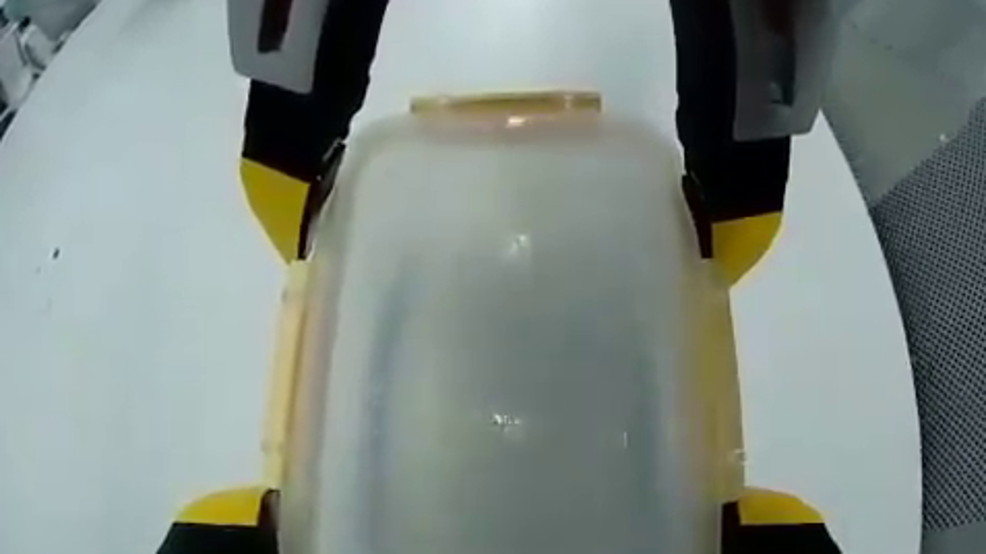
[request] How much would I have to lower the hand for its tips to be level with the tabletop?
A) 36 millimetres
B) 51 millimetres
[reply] A
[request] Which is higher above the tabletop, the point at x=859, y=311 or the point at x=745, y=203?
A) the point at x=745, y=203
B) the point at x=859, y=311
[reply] A
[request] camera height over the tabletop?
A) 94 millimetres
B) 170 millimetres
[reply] B
